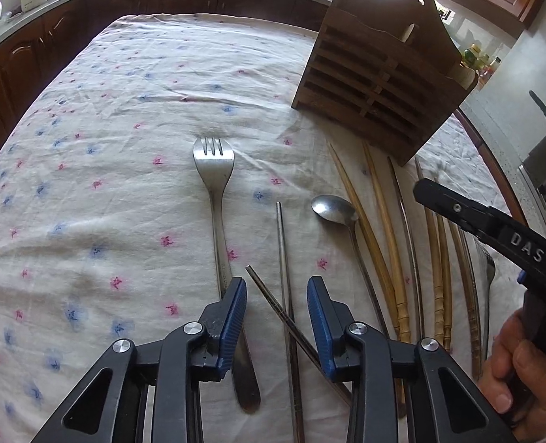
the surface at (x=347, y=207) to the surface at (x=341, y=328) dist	11.2cm.
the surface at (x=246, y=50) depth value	28.1cm.
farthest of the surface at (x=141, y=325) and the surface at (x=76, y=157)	The surface at (x=76, y=157).
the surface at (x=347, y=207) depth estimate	17.5cm.
